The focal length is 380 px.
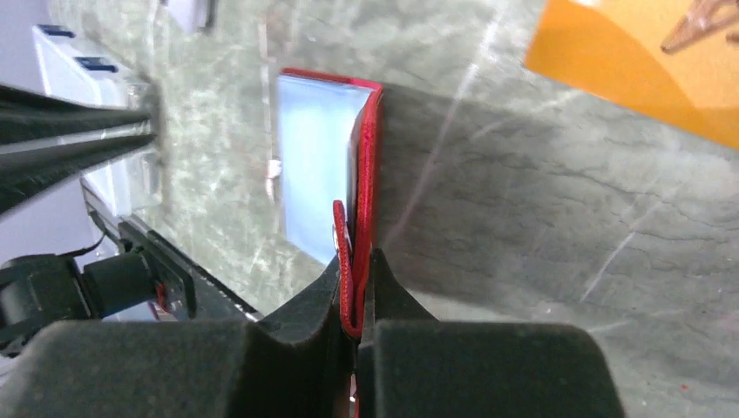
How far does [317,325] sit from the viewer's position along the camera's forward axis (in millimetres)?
72

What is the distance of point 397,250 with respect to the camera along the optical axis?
0.188m

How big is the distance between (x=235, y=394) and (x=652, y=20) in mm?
129

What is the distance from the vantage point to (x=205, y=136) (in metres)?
0.296

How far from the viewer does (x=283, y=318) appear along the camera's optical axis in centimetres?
7.8

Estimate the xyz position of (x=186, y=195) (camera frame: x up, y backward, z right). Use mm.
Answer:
(11, -350, -176)

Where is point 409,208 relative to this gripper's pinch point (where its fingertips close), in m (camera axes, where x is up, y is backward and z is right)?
(0.018, -0.027, 0.021)

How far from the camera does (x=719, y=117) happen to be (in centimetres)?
9.8

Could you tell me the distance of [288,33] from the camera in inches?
7.99

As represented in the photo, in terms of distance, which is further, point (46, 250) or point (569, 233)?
point (46, 250)

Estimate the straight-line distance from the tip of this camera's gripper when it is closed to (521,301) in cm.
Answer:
6.6

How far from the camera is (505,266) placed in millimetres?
152

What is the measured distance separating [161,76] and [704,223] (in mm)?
371

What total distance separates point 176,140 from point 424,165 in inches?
10.44

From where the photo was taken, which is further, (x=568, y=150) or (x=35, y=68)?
(x=35, y=68)

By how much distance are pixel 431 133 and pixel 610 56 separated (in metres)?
0.068

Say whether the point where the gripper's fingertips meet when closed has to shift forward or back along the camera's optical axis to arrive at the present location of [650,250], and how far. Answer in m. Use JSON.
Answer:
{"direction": "back", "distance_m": 0.033}

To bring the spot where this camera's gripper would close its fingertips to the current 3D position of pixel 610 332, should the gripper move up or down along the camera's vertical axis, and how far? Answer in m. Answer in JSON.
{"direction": "down", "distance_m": 0.025}

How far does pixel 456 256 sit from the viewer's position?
16.6 centimetres

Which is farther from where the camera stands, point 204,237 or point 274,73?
point 204,237

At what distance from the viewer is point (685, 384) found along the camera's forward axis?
11.9cm

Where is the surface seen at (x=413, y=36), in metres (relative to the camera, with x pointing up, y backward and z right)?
(0.070, -0.153, 0.015)

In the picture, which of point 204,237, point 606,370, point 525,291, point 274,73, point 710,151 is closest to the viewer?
point 606,370

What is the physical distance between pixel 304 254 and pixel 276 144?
0.072 meters

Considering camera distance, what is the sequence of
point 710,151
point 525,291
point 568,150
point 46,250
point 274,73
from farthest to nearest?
point 46,250
point 274,73
point 525,291
point 568,150
point 710,151

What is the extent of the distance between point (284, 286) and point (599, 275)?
0.204m

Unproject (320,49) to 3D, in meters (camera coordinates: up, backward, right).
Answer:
(0.080, -0.190, -0.028)
